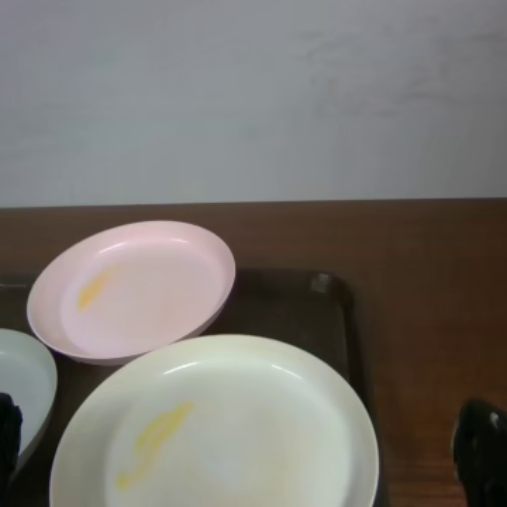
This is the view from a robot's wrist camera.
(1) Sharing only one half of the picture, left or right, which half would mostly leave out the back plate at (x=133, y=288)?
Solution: right
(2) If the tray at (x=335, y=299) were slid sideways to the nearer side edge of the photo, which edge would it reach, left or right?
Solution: right
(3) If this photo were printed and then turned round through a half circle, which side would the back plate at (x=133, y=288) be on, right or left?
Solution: right
